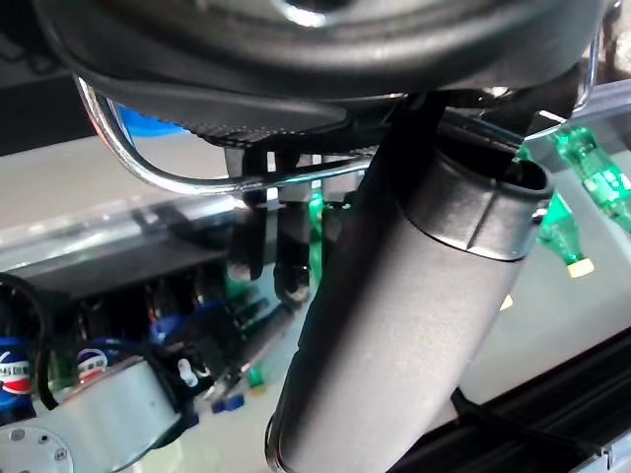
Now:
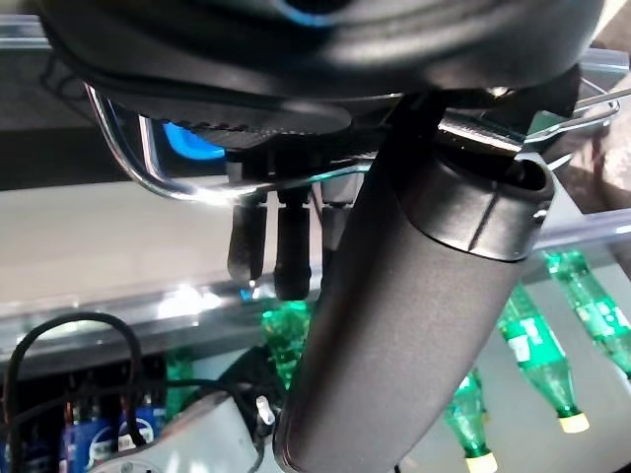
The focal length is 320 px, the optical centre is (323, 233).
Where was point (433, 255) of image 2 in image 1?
moved
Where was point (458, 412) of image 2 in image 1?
hidden
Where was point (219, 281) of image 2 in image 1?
hidden
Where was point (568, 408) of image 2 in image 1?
[574, 256]
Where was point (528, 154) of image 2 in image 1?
hidden
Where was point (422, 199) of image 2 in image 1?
on the gripper
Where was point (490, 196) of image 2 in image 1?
on the gripper
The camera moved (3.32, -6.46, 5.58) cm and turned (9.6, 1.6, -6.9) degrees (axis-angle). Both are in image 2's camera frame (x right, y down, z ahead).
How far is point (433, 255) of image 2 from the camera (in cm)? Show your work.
Match in image 1: it moved, so can't triangulate
Depth ≈ 6.8 cm
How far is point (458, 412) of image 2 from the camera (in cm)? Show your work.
Match in image 1: hidden, so can't triangulate
Depth ≈ 37.5 cm
